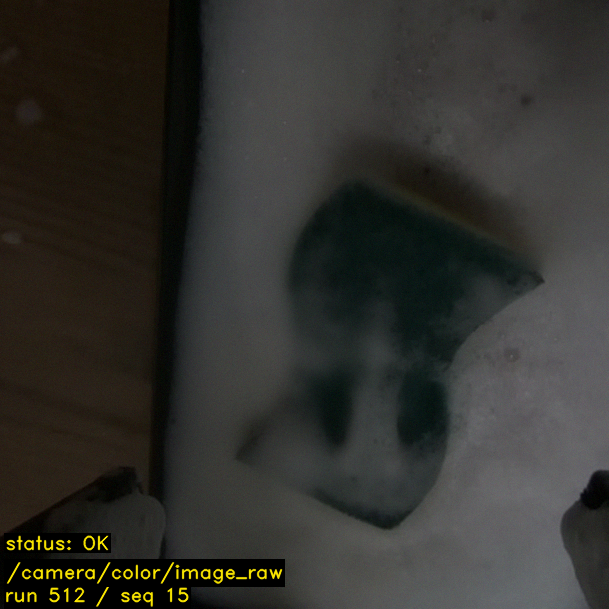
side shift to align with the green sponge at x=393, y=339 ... Right by 1.1 cm.
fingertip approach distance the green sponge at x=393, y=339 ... 9.2 cm.
